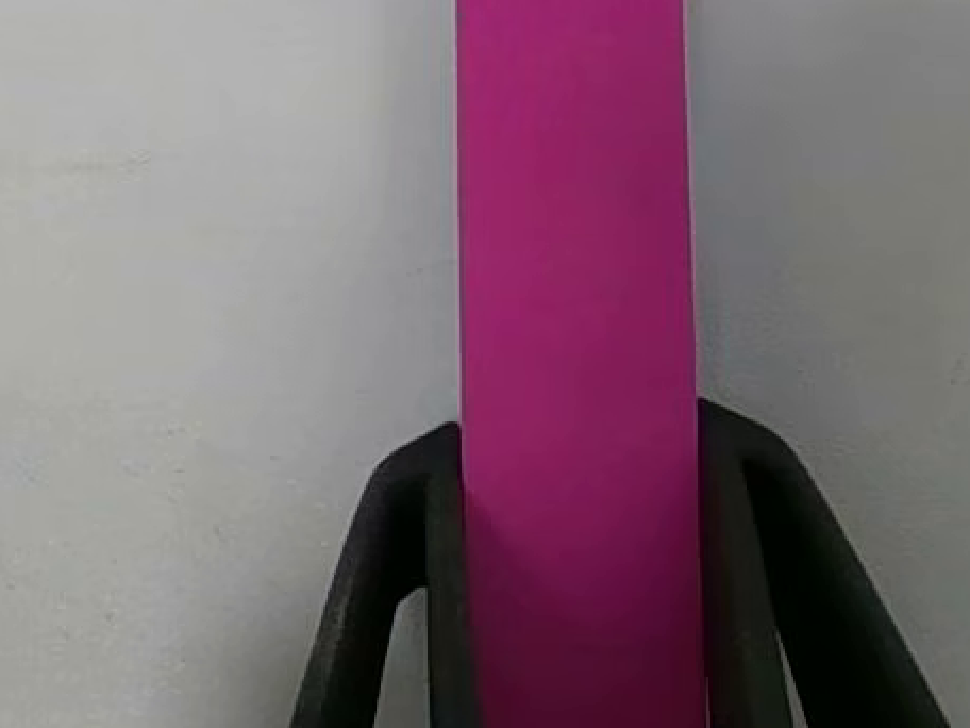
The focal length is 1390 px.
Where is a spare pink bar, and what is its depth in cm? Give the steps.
Location: (577, 275)
Edge pixels: (460, 444), (698, 430)
Apparent span = √((698 - 460)² + (444 - 430)²) = 238 px
Physical span ≈ 2.0 cm
Distance from the camera = focal length · physical span / apparent span = 1390 · 2.0 / 238 = 11.7 cm
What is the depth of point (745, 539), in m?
0.108
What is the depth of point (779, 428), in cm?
12.7
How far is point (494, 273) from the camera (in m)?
0.118
